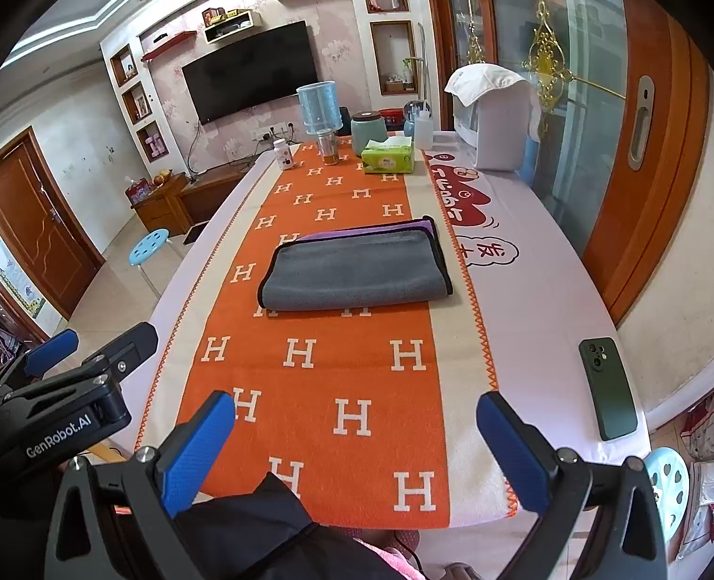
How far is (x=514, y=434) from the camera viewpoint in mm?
75

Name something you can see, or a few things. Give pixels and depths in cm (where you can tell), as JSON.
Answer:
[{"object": "green phone", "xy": [608, 389]}, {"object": "tissue box", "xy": [387, 160], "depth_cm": 70.8}]

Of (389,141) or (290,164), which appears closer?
(389,141)

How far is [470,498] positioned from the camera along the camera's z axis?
22.9 cm

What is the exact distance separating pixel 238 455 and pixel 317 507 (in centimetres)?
12.3

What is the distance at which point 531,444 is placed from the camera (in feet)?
0.224

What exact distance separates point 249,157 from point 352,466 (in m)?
2.644

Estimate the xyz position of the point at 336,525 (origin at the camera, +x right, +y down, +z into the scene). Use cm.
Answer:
(-2.2, 25.0, 23.0)

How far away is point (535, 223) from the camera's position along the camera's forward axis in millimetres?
528

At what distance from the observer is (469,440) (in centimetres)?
27.6

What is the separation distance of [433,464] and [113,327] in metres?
2.468

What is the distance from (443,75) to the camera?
50.95 inches

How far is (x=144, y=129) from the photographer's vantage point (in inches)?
74.85

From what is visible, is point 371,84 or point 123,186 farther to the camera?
point 123,186

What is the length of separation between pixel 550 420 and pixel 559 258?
0.322m

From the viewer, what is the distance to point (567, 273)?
16.56 inches

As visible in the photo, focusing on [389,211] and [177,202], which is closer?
[389,211]

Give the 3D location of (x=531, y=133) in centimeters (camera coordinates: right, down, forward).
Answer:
(45.8, -42.1, 57.2)
